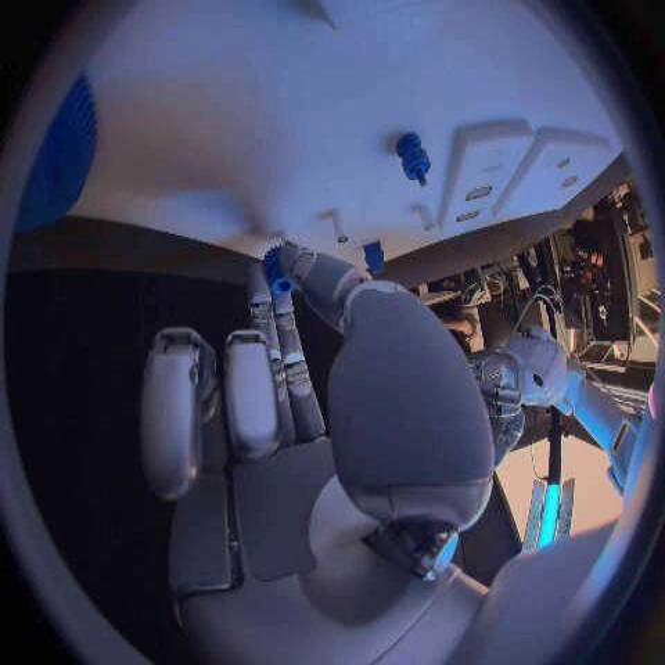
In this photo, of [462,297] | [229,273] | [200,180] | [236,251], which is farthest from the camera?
[462,297]

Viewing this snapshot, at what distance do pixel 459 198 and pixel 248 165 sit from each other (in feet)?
0.483

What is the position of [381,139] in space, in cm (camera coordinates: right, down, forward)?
(2.5, -7.3, 6.8)

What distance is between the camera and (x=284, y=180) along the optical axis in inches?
3.23

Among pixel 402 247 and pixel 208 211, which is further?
pixel 402 247

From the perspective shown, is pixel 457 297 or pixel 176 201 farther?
pixel 457 297

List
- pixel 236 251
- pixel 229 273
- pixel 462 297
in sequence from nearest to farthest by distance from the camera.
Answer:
pixel 236 251 < pixel 229 273 < pixel 462 297

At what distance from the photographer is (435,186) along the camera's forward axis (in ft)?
0.345

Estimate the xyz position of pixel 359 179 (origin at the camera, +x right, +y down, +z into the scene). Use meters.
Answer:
(0.018, -0.071, 0.094)

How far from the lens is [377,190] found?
0.106 m

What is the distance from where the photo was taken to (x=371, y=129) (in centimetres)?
6.3

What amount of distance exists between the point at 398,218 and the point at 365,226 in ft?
0.099

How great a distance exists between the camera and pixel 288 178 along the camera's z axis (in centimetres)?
8.1

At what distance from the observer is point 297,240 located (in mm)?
144

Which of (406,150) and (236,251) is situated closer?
(406,150)

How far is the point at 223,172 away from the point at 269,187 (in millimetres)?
25

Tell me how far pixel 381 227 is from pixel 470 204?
83 mm

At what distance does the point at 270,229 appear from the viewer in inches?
4.66

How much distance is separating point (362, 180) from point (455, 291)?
152.9cm

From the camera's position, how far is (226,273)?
16.6 centimetres

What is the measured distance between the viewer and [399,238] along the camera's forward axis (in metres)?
0.186

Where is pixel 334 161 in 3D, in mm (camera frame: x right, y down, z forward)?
(3, -68, 78)

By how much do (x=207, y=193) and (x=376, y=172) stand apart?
0.091 m
